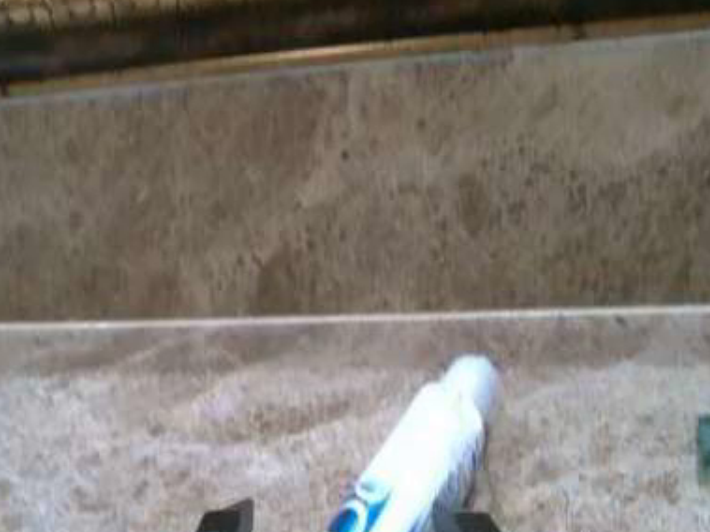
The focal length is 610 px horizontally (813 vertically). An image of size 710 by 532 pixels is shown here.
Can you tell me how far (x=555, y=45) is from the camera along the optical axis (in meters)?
0.347

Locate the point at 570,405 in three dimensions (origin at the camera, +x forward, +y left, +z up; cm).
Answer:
(32.6, -11.3, -5.6)

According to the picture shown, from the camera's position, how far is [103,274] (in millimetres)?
414

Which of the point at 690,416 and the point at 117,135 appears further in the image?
the point at 117,135

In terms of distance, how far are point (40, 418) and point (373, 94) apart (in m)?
0.245

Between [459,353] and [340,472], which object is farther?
[459,353]

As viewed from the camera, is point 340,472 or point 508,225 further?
point 508,225

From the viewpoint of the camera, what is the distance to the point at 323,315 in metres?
0.408

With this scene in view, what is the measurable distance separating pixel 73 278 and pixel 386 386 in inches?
9.10

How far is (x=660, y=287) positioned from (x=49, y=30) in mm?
386

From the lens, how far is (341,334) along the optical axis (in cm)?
39.2

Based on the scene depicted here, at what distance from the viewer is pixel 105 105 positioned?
379 mm

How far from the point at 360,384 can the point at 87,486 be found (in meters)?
0.154

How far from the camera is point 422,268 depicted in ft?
1.286

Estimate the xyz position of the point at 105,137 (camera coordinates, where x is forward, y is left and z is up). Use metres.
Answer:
(0.386, 0.160, 0.061)

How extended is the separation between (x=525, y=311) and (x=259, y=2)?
0.213m

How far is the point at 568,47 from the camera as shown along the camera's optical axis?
1.140 ft

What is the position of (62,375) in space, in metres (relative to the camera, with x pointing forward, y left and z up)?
(0.380, 0.190, -0.053)

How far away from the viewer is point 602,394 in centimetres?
33.1

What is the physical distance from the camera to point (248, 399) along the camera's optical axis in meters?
0.348

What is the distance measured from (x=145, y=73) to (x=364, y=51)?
13.4 cm
